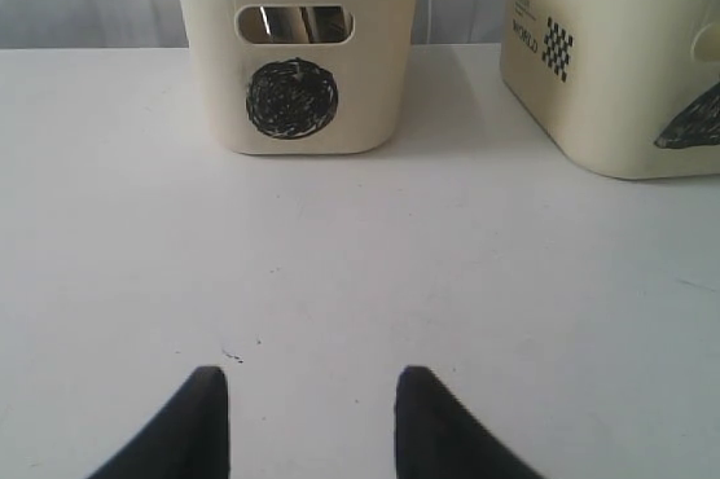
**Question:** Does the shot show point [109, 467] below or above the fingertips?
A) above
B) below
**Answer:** B

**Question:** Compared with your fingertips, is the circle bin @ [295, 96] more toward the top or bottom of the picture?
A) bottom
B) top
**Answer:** B

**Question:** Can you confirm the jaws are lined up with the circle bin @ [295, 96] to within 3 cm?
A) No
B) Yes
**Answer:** B

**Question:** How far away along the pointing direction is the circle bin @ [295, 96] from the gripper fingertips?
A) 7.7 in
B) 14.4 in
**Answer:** B

